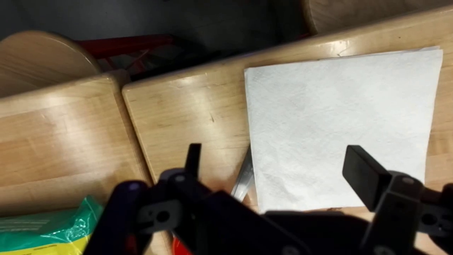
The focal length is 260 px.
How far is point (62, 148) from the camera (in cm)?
27.8
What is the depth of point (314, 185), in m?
0.264
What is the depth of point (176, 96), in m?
0.247
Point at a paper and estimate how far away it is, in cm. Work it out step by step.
Pixel: (329, 103)
Edges: (251, 141), (431, 123)
Size in the image = √((431 - 251)² + (141 - 123)²) = 181 px
True size ≈ 16.2 cm
Depth = focal length · true size / size in the image = 260 · 16.2 / 181 = 23.3 cm
